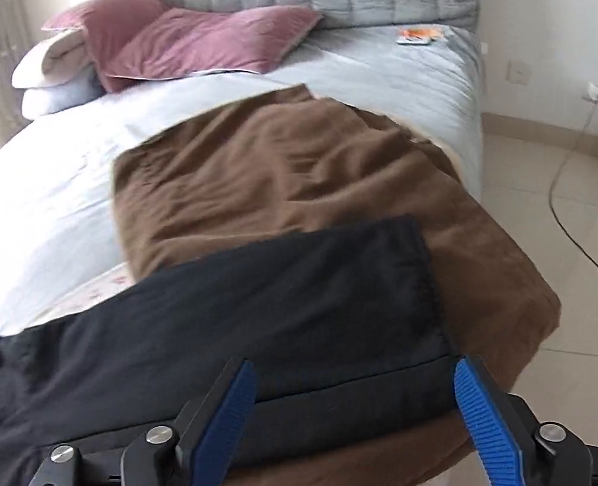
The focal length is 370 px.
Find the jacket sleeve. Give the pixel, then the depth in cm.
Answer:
(344,289), 26.5 cm

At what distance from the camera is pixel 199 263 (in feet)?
1.059

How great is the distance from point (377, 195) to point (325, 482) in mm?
259

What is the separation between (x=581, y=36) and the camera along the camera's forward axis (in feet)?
2.881

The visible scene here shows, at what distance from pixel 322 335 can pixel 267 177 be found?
0.245m

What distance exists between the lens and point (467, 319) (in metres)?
0.262

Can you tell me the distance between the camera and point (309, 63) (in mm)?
907

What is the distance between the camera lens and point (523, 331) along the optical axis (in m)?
0.260

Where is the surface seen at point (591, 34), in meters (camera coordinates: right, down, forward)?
(1.011, -0.803, 0.849)

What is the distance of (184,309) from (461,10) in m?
1.159

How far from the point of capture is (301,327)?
9.74 inches

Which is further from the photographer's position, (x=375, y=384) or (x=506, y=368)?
(x=506, y=368)

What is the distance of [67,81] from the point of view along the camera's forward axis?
1.098 m

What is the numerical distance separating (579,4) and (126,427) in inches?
62.52

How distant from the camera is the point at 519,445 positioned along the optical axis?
0.060m

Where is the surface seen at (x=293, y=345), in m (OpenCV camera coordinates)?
(-0.005, 0.068, 0.239)

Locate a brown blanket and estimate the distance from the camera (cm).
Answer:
(297, 171), 41.9 cm

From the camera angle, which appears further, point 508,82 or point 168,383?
point 508,82

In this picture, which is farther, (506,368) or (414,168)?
(414,168)
